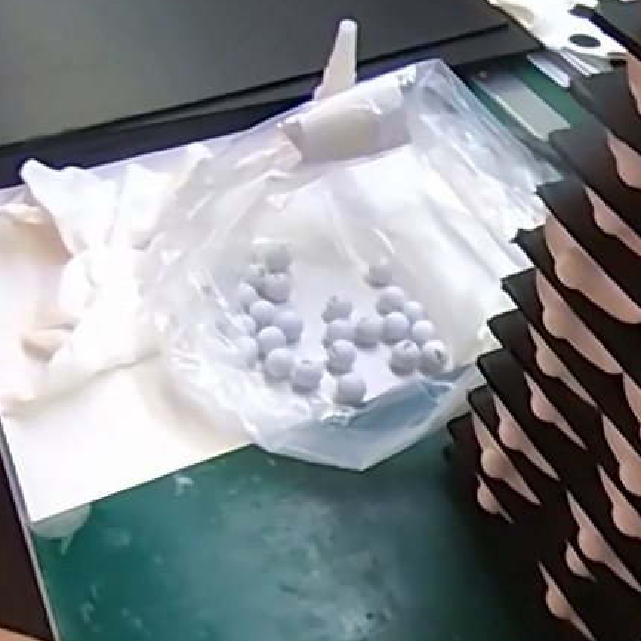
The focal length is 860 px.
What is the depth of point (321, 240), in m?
0.425
